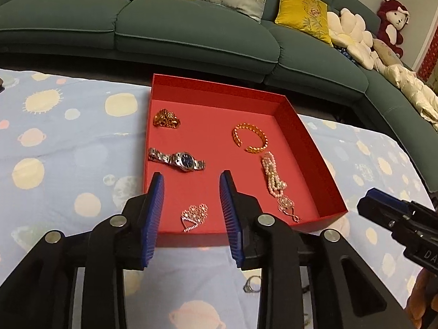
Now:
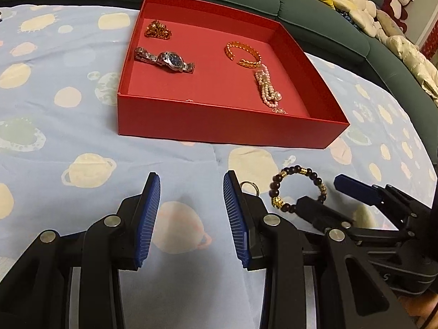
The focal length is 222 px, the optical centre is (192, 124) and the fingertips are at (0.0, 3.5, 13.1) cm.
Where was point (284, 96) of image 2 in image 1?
[289, 180]
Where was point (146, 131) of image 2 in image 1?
[166, 244]
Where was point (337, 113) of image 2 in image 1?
[337, 200]
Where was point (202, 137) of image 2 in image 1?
[216, 244]
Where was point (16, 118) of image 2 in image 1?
[40, 225]
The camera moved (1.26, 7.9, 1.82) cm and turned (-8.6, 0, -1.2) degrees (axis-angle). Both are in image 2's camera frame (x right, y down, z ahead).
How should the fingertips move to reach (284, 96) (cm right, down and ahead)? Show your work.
Same point in image 1: (289, 180)
Lens distortion: too large to triangulate
Depth by eye ≈ 28.5 cm
Right of the camera ≈ 12.7 cm
Down from the camera ≈ -3.9 cm
From the fingertips = (right, down, depth) − fingertips = (12.7, -3.9, 28.5) − (0.0, 3.5, 13.1) = (12.7, -7.4, 15.4) cm
Would the fingertips close on that exact spot? no
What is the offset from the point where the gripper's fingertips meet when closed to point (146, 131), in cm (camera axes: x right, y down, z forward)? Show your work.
Same point in image 1: (166, 244)
Lens distortion: too large to triangulate
Depth by eye ≈ 18.4 cm
Right of the camera = (x − centre x) × depth / focal length = (146 − 192) × 18.4 / 222 = -3.8 cm
Down from the camera = (y − centre y) × depth / focal length = (131 − 124) × 18.4 / 222 = 0.6 cm
From the fingertips = (right, down, depth) − fingertips = (-3.8, 0.6, 18.4) − (0.0, 3.5, 13.1) = (-3.8, -2.9, 5.3) cm
Would the fingertips close on that exact spot? no
